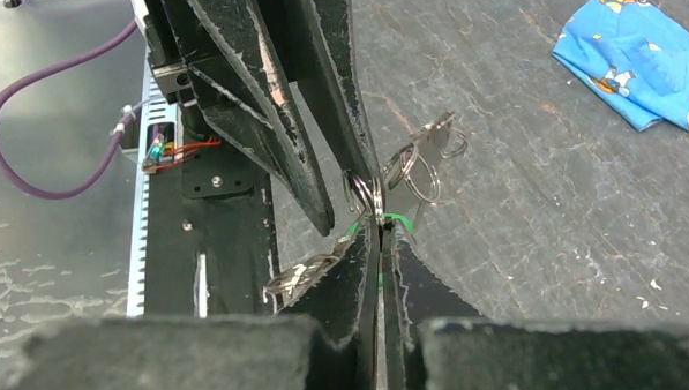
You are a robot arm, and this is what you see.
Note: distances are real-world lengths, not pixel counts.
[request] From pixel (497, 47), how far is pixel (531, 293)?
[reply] 33.3 centimeters
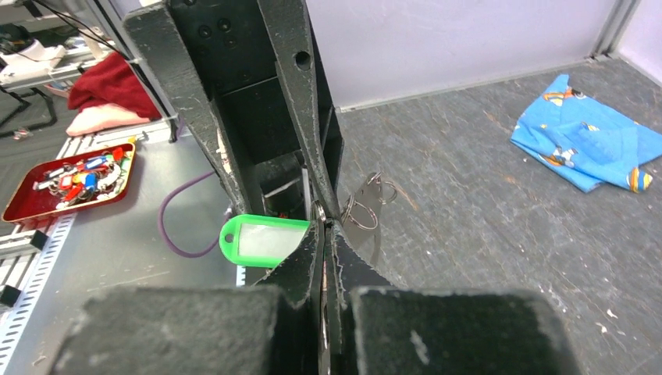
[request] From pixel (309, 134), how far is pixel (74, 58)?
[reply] 128.9 centimeters
